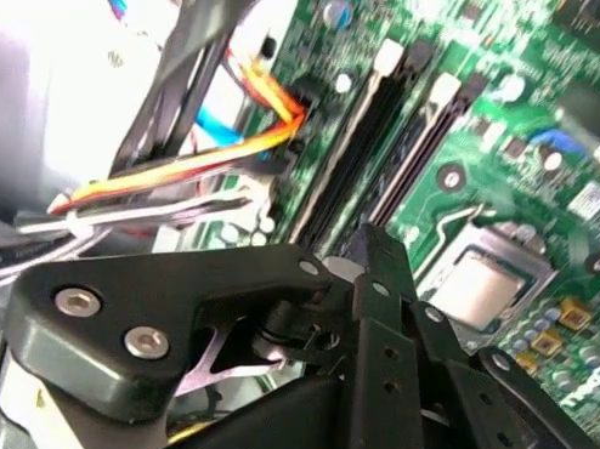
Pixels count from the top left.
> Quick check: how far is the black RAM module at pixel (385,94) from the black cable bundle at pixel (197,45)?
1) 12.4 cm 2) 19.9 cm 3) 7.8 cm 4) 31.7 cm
3
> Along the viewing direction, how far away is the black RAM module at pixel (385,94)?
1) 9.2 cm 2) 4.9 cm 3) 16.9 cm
3
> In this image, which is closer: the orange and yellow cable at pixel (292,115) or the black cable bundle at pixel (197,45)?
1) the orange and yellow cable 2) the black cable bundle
2
